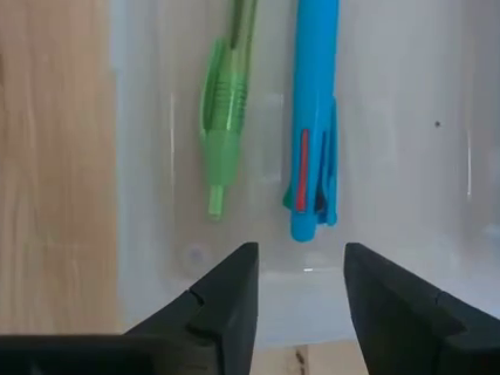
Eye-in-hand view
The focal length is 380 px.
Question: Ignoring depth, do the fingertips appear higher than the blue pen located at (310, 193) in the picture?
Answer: no

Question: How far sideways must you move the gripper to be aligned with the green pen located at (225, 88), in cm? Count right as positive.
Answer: -2.3

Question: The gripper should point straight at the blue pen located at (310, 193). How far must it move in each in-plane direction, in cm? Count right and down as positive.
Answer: 0.4, -1.2

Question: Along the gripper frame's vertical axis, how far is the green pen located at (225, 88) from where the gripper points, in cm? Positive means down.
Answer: -4.4

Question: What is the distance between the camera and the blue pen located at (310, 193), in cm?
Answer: 12.2

